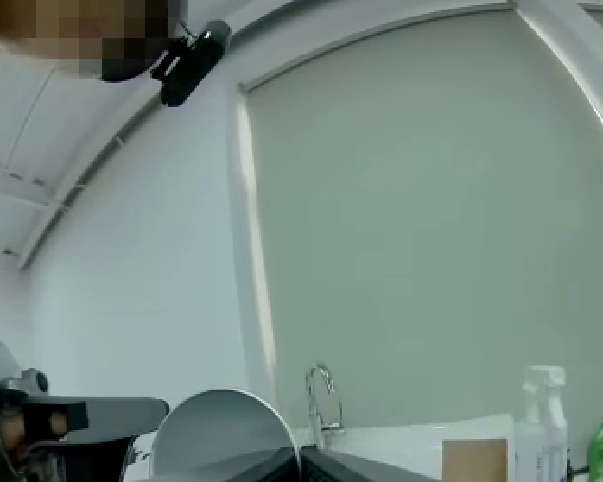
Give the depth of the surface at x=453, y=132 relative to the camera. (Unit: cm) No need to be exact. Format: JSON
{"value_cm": 95}
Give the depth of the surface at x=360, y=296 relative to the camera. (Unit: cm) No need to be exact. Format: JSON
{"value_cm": 89}
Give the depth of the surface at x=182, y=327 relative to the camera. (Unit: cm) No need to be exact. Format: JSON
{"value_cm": 97}
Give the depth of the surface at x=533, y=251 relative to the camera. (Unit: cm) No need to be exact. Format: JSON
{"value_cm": 71}
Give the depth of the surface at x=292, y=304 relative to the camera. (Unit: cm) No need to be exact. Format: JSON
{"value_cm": 98}
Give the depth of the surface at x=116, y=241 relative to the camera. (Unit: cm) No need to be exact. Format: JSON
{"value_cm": 141}
